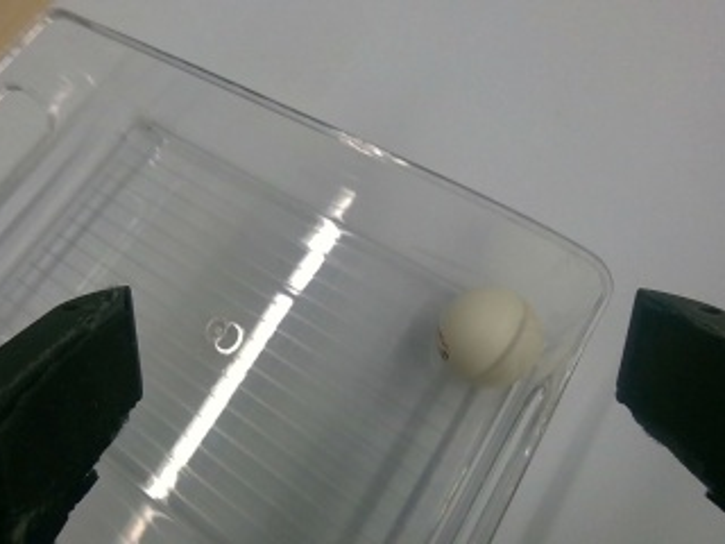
<question>Width of the ball @ (488, 336) please.</question>
<answer>3.7 centimetres.</answer>
<question>From the camera, how far is the ball @ (488, 336)?</question>
<answer>18.1 centimetres.</answer>
